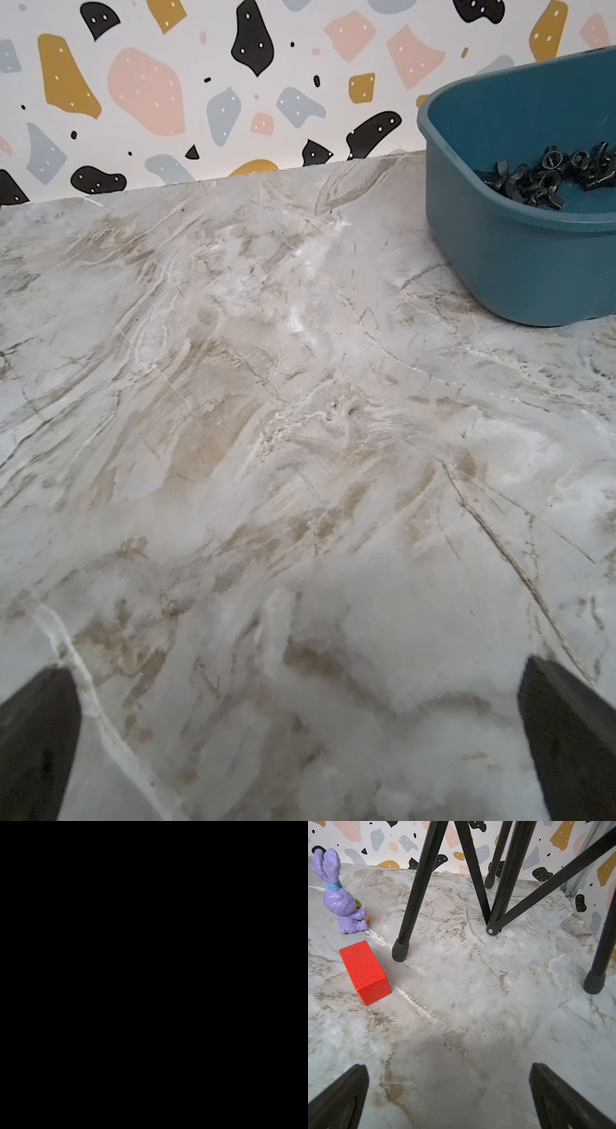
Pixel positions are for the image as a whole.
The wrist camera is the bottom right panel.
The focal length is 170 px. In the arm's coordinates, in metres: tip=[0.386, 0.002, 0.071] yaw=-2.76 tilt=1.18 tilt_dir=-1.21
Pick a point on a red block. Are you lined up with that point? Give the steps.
Red block: pixel (366, 971)
Spot straight below the gripper: (446, 1091)
Offset right in the picture ~ -0.080 m
Offset up in the picture ~ 0.084 m
Picture right, in the arm's axes = (cos(yaw), sin(yaw)) = (cos(-2.76), sin(-2.76)) = (-0.928, -0.372)
Picture up, in the arm's axes = (-sin(yaw), cos(yaw)) = (0.372, -0.928)
Move = offset right * picture right + offset up * picture up = -0.080 * (-0.928, -0.372) + 0.084 * (0.372, -0.928) = (0.105, -0.048) m
Goal = tip + move = (0.386, 0.002) + (0.105, -0.048) = (0.491, -0.046) m
Distance to move = sqrt(0.105**2 + (-0.048)**2) = 0.115 m
Lined up (within 0.02 m)? 0.115 >= 0.02, so no
